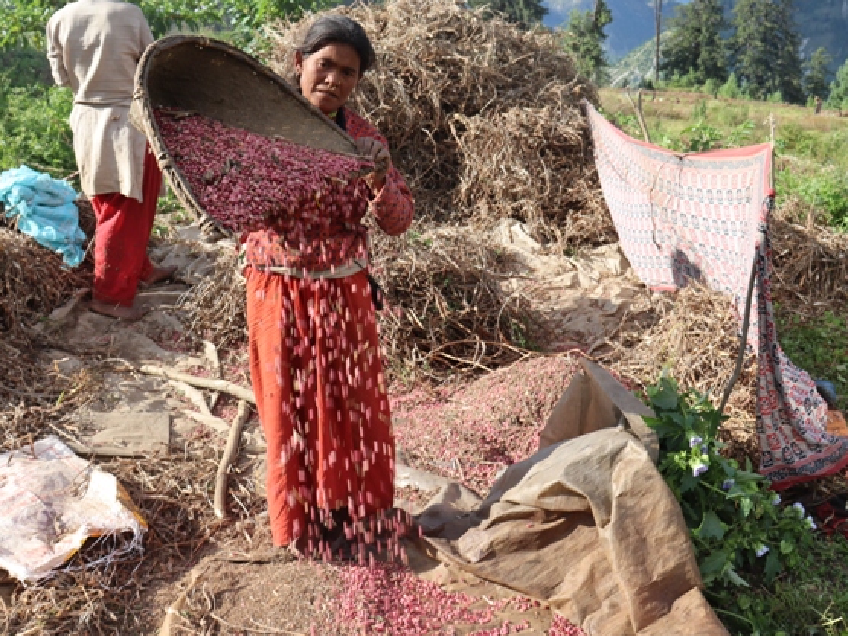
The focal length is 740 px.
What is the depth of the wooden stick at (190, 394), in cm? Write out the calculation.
Edges: (171, 379), (211, 414)
Actual size ≈ 24.3 cm
Size in pixels = √((211 - 171)² + (414 - 379)²) = 53 px
Distance from the camera = focal length · actual size / size in pixels = 740 · 24.3 / 53 = 339.3 cm
